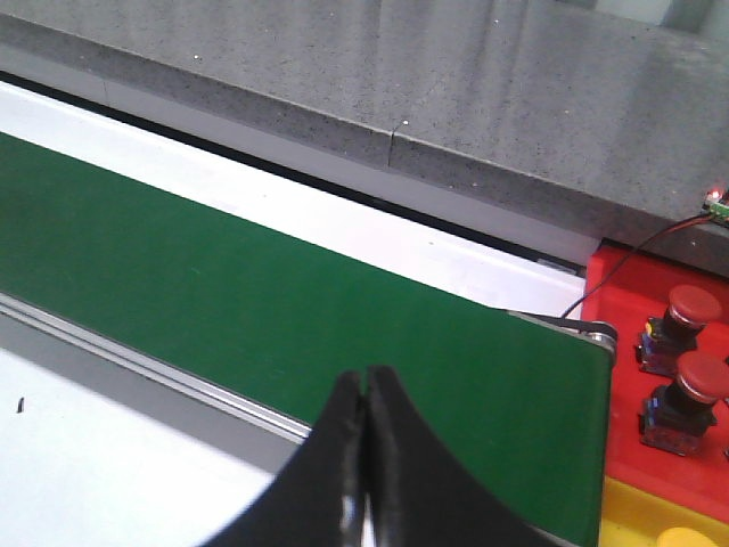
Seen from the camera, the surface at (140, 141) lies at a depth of 646 millimeters.
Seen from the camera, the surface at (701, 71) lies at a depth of 790 millimeters.
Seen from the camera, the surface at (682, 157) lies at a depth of 576 millimeters.
